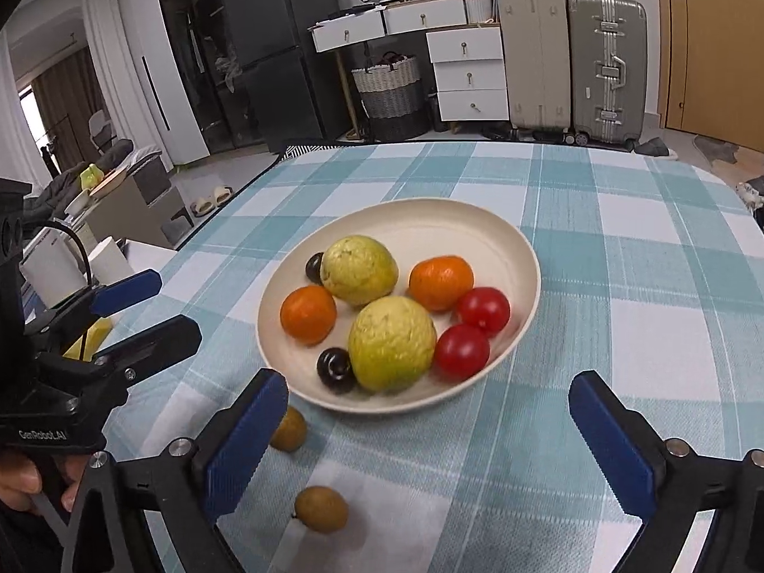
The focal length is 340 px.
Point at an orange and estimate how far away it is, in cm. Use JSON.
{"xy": [308, 313], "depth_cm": 20.5}
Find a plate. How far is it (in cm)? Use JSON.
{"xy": [417, 230], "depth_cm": 29.4}
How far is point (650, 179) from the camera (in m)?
0.319
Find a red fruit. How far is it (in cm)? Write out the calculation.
Pixel: (482, 308)
Opposite edges: (462, 296), (508, 320)
Size in the image = √((508 − 462)² + (320 − 296)²) = 52 px
Real size ≈ 3.0 cm
Depth = focal length × real size ÷ size in the image = 340 × 3.0 ÷ 52 = 19.6 cm
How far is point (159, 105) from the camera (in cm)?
206.8
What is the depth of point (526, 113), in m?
1.445
